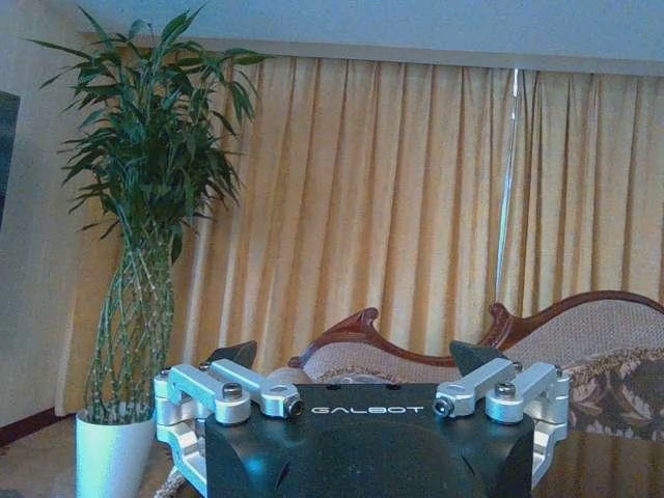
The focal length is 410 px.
Q: Which one is closer up, the tall green plant at 144,188 or the spot at pixel 523,145? Use a full sentence.
A: Between the tall green plant at 144,188 and the spot at pixel 523,145, the one closer to the camera is the tall green plant at 144,188.
Q: Which is closest to the camera between the spot at pixel 295,309 and the spot at pixel 109,383? Use a full sentence.
A: Between the spot at pixel 295,309 and the spot at pixel 109,383, the one that comes first in depth is the spot at pixel 109,383.
Q: Length of the straight line joining the spot at pixel 111,203 and the tall green plant at 144,188? Use a full sentence.
A: The estimated distance from the tall green plant at 144,188 to the spot at pixel 111,203 is 0.24 m.
